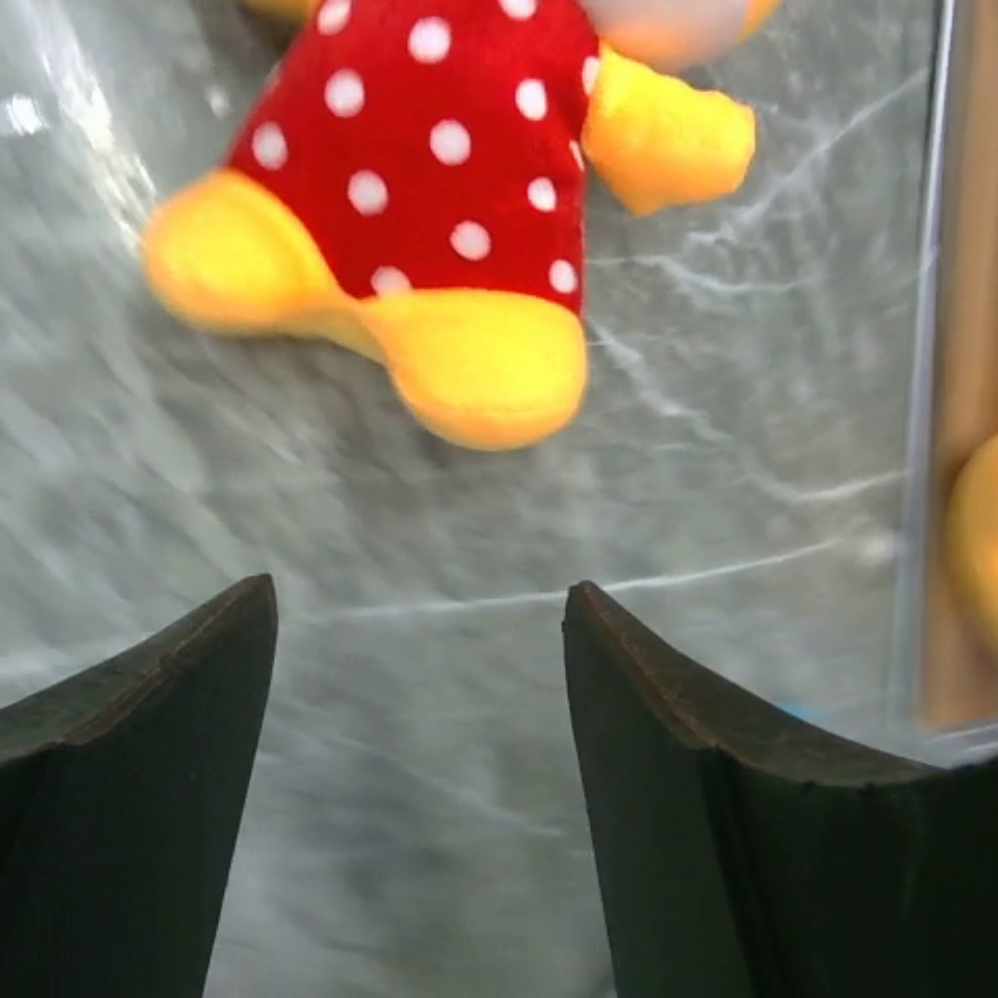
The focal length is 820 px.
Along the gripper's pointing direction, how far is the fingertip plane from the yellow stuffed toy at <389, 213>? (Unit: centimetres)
Approximately 7.1 cm.
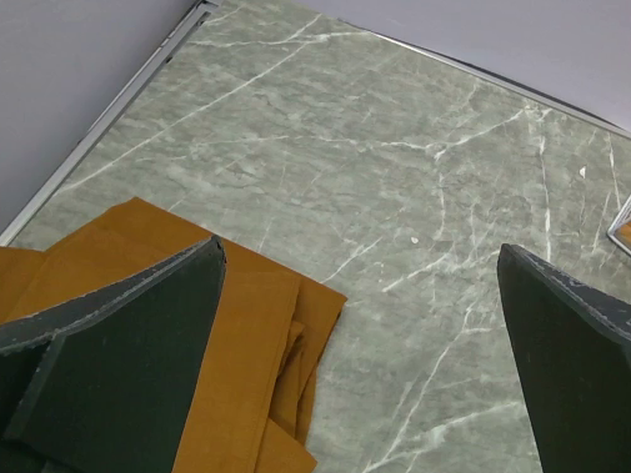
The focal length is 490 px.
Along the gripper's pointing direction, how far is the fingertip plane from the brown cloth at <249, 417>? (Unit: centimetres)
Approximately 0.8 cm.
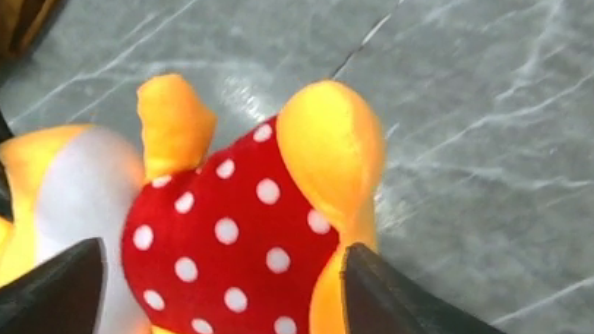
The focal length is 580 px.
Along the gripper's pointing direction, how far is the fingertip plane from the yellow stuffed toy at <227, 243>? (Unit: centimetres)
Approximately 2.5 cm.
